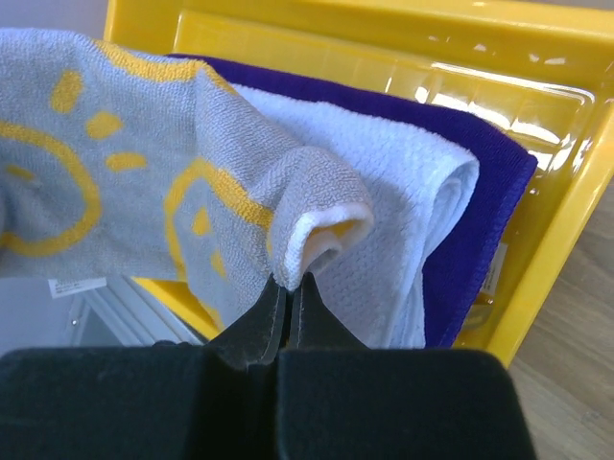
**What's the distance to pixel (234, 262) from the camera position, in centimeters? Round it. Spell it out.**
Fifteen centimetres

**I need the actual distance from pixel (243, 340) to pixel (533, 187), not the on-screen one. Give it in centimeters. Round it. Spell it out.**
Nineteen centimetres

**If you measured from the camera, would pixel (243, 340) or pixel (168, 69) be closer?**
Pixel (243, 340)

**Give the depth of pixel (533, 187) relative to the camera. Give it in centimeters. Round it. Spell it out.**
Twenty centimetres

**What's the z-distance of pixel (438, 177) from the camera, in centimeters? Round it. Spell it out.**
Sixteen centimetres

